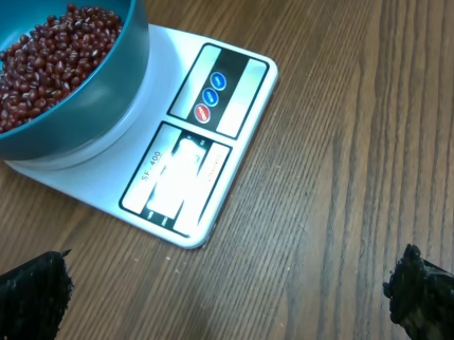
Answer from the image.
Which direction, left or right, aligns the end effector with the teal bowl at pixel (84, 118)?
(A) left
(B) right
(A)

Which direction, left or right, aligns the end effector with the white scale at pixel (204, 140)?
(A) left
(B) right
(A)

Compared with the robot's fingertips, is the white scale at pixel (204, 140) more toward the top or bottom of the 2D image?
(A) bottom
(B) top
(B)

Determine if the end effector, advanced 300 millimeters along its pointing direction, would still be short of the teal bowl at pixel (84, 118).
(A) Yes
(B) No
(B)

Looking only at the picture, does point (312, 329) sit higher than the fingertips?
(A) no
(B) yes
(A)

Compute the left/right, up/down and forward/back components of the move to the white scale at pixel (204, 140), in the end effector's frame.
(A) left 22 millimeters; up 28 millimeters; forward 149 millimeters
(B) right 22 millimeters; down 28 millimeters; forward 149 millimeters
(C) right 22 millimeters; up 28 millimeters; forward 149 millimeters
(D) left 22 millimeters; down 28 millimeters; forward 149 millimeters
(D)

